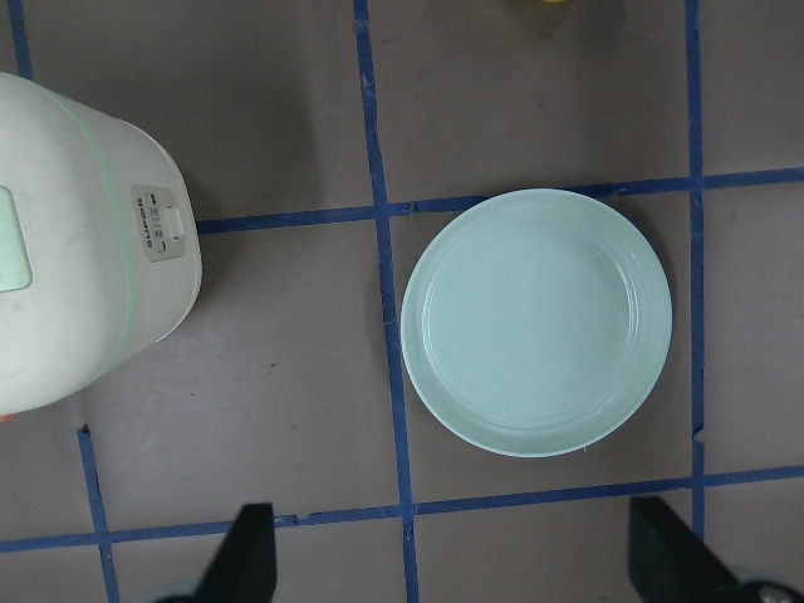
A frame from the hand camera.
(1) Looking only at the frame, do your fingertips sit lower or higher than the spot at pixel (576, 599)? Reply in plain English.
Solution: In the frame, the fingertips appear higher than the spot at pixel (576, 599).
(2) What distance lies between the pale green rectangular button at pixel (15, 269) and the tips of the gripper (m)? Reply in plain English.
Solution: From the end effector fingertips to the pale green rectangular button at pixel (15, 269) it is 0.218m.
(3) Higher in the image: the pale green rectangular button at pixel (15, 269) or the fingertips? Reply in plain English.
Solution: In the image, the pale green rectangular button at pixel (15, 269) appears higher than the fingertips.
